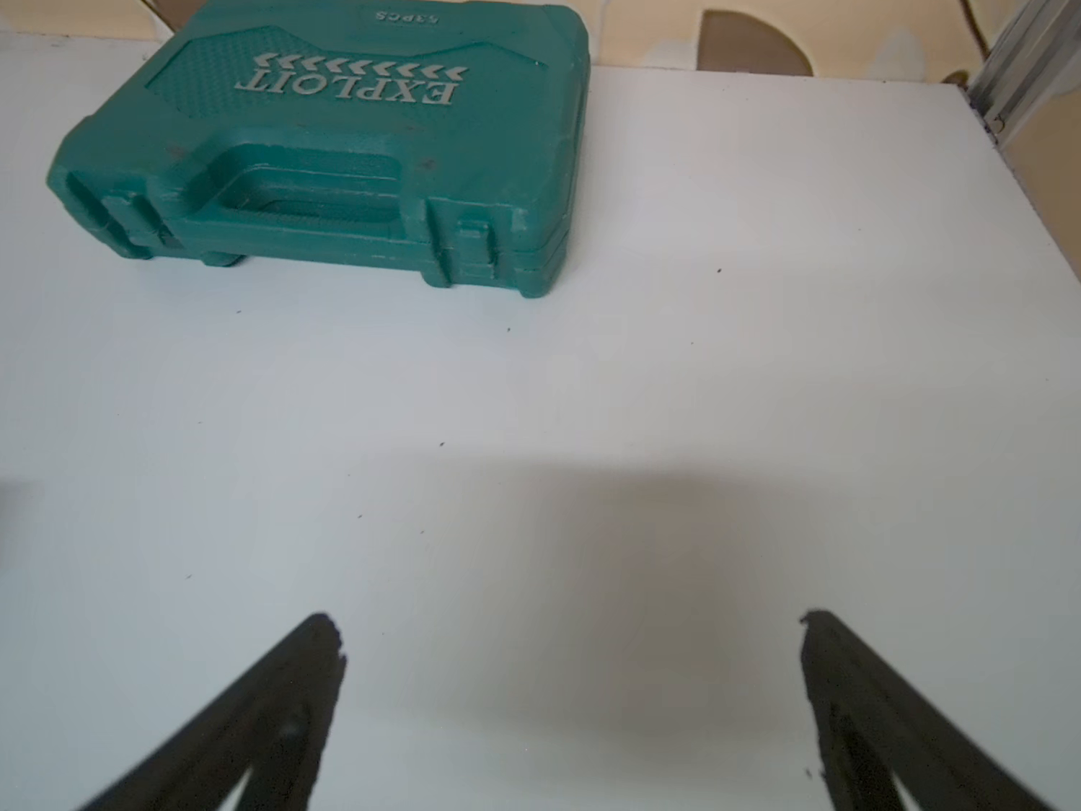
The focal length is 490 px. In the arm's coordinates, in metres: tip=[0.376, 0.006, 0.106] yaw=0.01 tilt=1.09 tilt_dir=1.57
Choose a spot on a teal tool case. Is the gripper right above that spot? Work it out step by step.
Teal tool case: at (340, 148)
Where the gripper would land: (550, 693)
Gap right in the picture ≈ -0.108 m
Gap up in the picture ≈ 0.210 m
Picture right, in the arm's axes = (cos(yaw), sin(yaw)) = (cos(0.01), sin(0.01)) = (1.000, 0.010)
Picture up, in the arm's axes = (-sin(yaw), cos(yaw)) = (-0.010, 1.000)
Move = gap right · picture right + gap up · picture up = -0.108 · (1.000, 0.010) + 0.210 · (-0.010, 1.000) = (-0.110, 0.209) m
Goal = tip + move = (0.376, 0.006) + (-0.110, 0.209) = (0.266, 0.215) m
Distance to move = √((-0.110)² + 0.209²) = 0.236 m
Lined up (within 0.02 m)? 0.236 ≥ 0.02, so no
